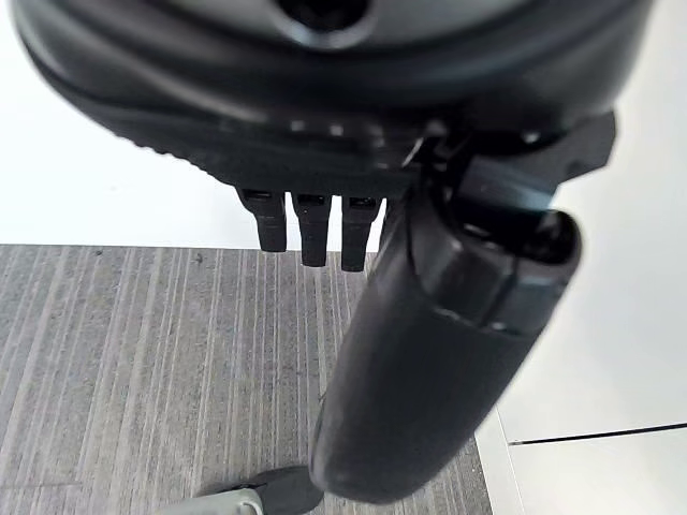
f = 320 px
Euclidean distance the surface at x=164, y=315 to the surface at x=395, y=456:
67.4 centimetres
the surface at x=248, y=357 behind the surface at x=395, y=456 (depth):
54.8 centimetres
measured depth of the surface at x=350, y=224:
12.5 centimetres
the surface at x=473, y=407 depth value:
6.5 centimetres
lens-to-surface at x=164, y=315 distance:
62.9 centimetres
depth of the surface at x=302, y=495:
52.2 centimetres
distance between the surface at x=350, y=224 and the surface at x=388, y=459:
7.9 centimetres
